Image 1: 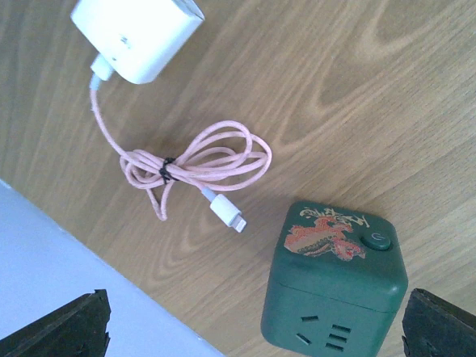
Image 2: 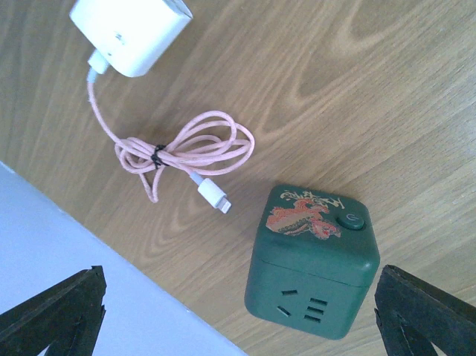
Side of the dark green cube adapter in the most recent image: right.
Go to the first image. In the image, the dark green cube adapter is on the right.
